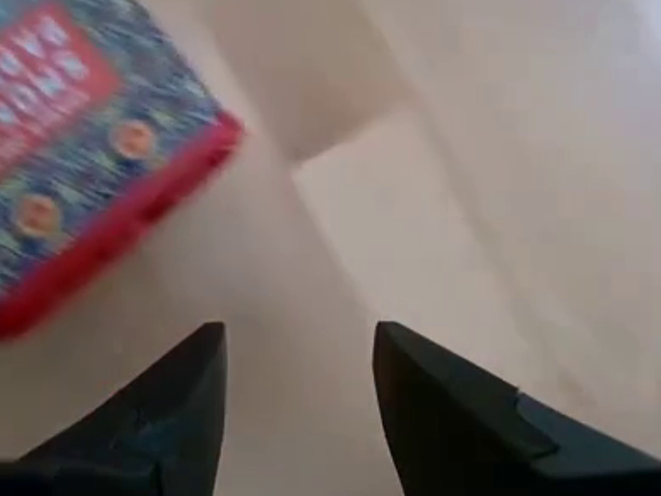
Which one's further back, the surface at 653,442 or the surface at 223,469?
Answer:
surface at 653,442
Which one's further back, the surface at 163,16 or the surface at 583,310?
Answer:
surface at 583,310
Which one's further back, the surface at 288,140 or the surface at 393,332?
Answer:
surface at 288,140
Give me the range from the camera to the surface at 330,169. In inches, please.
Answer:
6.5
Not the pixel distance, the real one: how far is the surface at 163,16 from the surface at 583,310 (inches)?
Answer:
6.3
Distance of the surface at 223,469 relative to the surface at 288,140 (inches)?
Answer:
3.8
